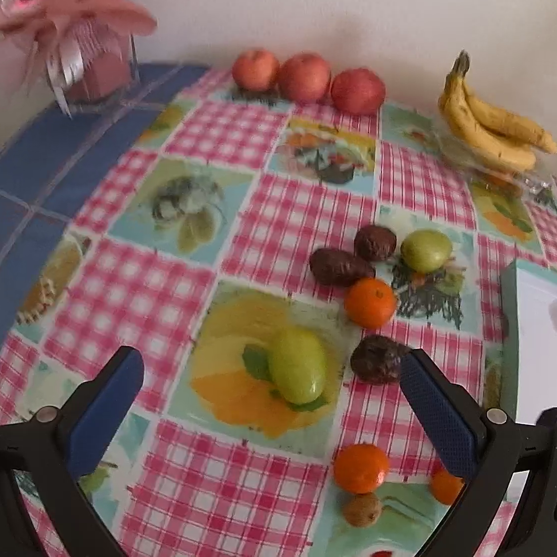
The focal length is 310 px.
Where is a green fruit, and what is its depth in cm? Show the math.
Pixel: (298, 363)
Edges: (268, 365), (326, 365)
Size in pixels = 326 - 268 = 58 px
True size ≈ 3.4 cm
Distance = focal length × true size / size in pixels = 310 × 3.4 / 58 = 18.2 cm
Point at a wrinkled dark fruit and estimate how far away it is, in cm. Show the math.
Pixel: (331, 266)
Edges: (340, 285), (343, 250)
Size in pixels = √((343 - 340)² + (285 - 250)²) = 35 px
True size ≈ 2.5 cm
Distance = focal length × true size / size in pixels = 310 × 2.5 / 35 = 22.1 cm
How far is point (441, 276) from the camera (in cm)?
24.2
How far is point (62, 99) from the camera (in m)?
0.295
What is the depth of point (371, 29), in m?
0.326
